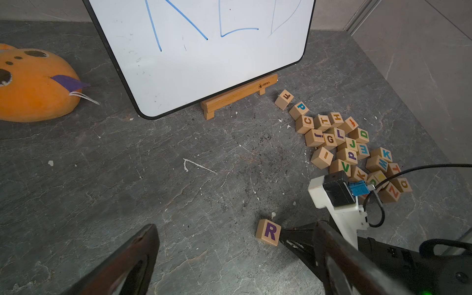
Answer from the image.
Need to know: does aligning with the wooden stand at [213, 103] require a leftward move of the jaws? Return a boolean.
true
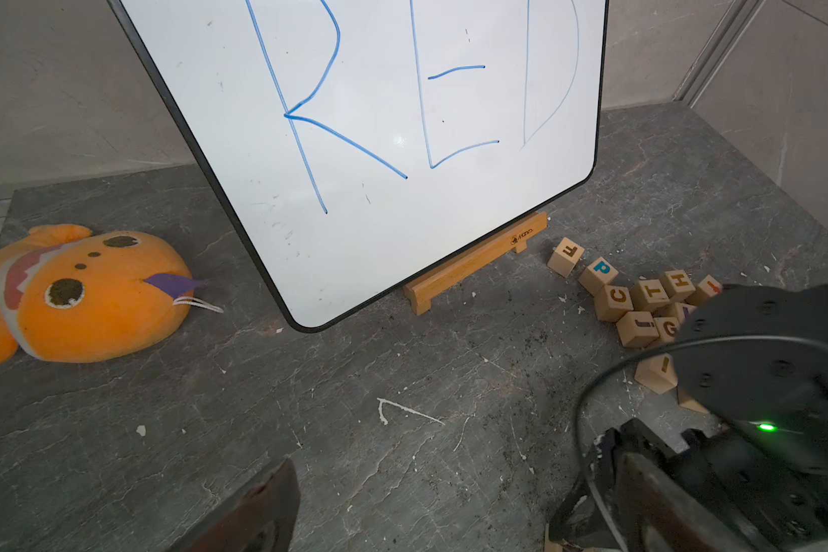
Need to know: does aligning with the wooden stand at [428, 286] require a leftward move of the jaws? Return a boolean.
true
